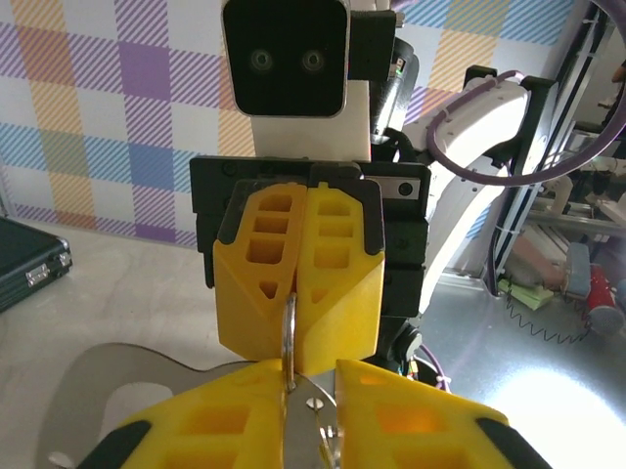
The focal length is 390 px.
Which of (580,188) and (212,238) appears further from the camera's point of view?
(580,188)

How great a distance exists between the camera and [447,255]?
0.438m

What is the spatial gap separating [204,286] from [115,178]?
322mm

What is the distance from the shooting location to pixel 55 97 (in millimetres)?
701

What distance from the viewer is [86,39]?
0.650m

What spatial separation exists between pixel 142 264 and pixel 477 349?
57.6 centimetres

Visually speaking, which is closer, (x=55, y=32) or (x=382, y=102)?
(x=382, y=102)

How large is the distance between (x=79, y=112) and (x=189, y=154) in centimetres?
21.5

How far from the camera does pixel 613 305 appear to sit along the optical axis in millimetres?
672

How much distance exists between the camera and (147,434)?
6.1 cm

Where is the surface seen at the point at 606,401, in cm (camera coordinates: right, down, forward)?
(42.5, 23.5, 53.9)

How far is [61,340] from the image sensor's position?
50.6 centimetres

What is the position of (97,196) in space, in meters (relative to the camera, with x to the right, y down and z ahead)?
(-0.438, -0.081, 0.795)

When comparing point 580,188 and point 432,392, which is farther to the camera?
point 580,188

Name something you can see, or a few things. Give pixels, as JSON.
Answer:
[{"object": "keyring", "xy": [288, 337]}]

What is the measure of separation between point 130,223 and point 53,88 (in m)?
0.286

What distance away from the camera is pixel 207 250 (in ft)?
0.558

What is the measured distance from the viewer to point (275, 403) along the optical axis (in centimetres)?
7.0
